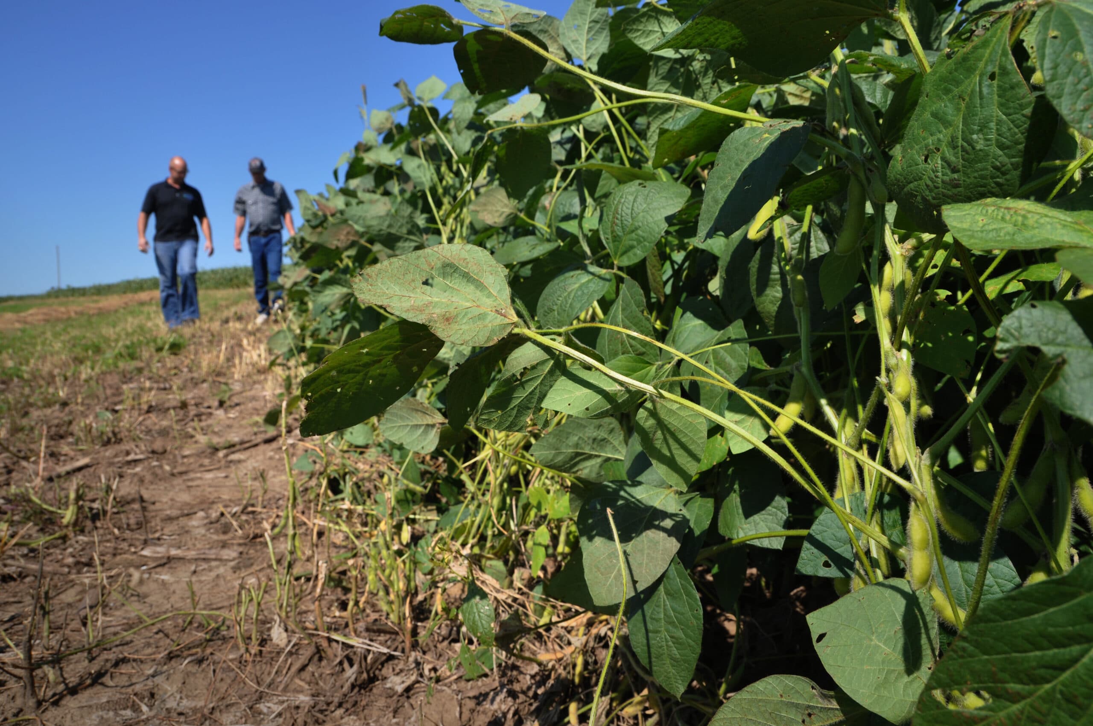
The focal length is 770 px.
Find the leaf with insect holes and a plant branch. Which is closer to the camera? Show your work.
Leaf with insect holes: at (445, 293), depth ≈ 44.4 cm
Plant branch: at (1002, 493), depth ≈ 30.9 cm
Depths: 30.9 < 44.4
Closer to the camera: plant branch
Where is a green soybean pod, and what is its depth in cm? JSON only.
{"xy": [1062, 510], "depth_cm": 37.2}
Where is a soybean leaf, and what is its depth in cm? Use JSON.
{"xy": [964, 130], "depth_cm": 33.1}
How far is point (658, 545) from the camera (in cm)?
53.4
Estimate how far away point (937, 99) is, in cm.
34.0
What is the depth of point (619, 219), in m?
0.59
